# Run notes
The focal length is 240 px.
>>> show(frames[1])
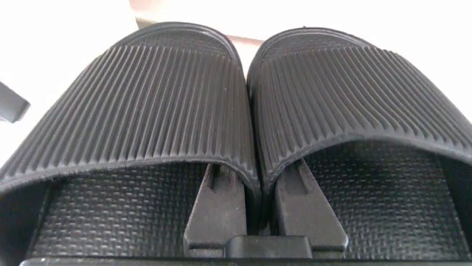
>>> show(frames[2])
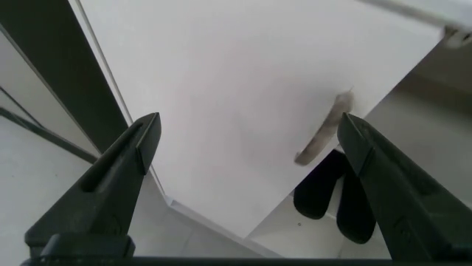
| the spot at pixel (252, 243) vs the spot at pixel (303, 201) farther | the spot at pixel (252, 243) |
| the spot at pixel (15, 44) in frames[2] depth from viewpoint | 40.9 centimeters |
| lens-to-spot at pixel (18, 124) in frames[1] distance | 30.2 centimeters |
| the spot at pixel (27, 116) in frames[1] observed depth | 29.1 centimeters |
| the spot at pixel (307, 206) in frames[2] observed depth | 46.7 centimeters |
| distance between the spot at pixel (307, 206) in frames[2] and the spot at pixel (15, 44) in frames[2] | 59.5 centimeters |
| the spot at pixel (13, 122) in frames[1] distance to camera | 29.9 centimeters |
